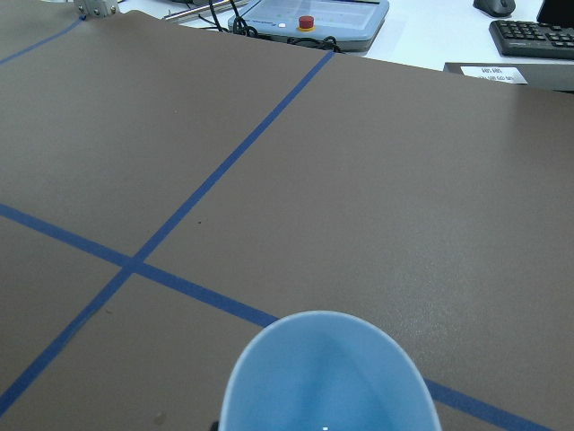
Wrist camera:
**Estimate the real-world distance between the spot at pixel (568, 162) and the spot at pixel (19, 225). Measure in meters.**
0.485 m

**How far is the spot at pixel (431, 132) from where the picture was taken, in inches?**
16.6 in

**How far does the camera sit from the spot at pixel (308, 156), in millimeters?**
396 mm

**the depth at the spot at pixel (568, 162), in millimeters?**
383 mm

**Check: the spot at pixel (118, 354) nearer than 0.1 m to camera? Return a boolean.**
False

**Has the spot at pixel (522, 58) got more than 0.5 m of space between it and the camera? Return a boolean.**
True

